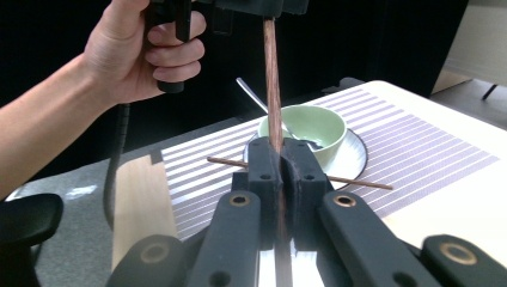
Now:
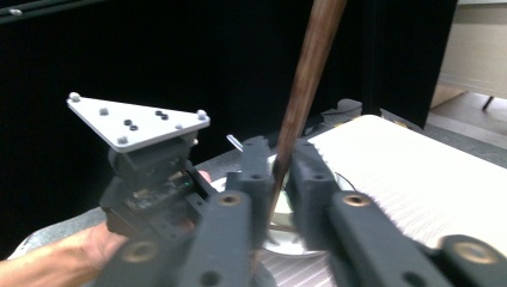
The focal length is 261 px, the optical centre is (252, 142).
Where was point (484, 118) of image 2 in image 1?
[483, 108]
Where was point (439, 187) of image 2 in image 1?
[447, 147]
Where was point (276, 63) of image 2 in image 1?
[283, 32]
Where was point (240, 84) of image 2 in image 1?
[244, 50]
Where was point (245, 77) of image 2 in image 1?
[250, 43]
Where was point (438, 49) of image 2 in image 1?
[450, 29]
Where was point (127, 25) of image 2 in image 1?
out of view
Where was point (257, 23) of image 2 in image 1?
out of view
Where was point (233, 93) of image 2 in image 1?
[236, 59]
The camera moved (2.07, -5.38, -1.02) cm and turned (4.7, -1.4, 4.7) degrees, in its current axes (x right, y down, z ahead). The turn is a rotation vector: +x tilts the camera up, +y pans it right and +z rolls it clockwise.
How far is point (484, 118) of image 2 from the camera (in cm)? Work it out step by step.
In image 1: (483, 108)
Lens distortion: small
Corrected for the turn = (483, 108) rotated by (-4.7, 1.4, -4.7) degrees = (489, 110)
Disparity in y = 110 - 118 = -8 px, too small to triangulate
Estimated depth: about 157.0 cm
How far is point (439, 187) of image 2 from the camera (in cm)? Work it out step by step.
In image 1: (447, 147)
Lens distortion: small
Corrected for the turn = (447, 147) rotated by (-4.7, 1.4, -4.7) degrees = (458, 152)
Disparity in y = 152 - 187 = -35 px
Pixels from centre = 152 - 142 = 10 px
Depth = (focal length * move down - pixels from centre * move ahead) / disparity = (261 * (-5.38) - 10 * (-1.02)) / (-35) = (-1404.18 - (-10.2)) / (-35) = -1393.98 / (-35) = 39.8 cm
